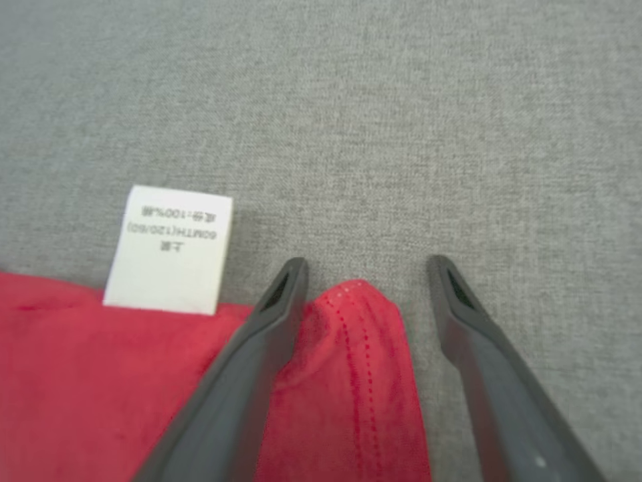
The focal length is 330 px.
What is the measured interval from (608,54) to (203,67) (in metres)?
0.154

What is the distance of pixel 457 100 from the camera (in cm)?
10.8

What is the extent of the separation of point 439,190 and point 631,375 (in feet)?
0.229

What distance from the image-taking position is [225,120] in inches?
5.12

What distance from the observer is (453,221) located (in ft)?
0.315

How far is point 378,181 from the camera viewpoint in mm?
106

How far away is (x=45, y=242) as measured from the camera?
135 millimetres

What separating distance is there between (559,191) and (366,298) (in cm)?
6.6

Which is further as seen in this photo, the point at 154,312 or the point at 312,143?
the point at 312,143

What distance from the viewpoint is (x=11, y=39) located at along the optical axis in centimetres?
19.6

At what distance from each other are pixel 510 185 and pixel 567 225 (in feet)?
0.065

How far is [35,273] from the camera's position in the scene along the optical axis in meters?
0.131

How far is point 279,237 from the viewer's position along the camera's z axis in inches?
4.29

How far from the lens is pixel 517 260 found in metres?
0.088

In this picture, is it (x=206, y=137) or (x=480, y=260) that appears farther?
(x=206, y=137)

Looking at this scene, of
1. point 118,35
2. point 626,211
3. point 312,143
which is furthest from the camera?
point 118,35

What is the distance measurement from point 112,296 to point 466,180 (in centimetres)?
10.8

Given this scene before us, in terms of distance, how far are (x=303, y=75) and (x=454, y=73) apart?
57 millimetres

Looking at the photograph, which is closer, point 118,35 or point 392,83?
point 392,83

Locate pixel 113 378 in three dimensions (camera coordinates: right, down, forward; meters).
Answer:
(-0.057, 0.038, 0.095)

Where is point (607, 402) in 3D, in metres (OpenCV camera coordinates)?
(0.071, 0.040, 0.074)

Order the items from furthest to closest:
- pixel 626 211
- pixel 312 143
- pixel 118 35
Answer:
pixel 118 35 > pixel 312 143 > pixel 626 211

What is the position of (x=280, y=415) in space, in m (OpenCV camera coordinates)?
(-0.011, 0.046, 0.088)
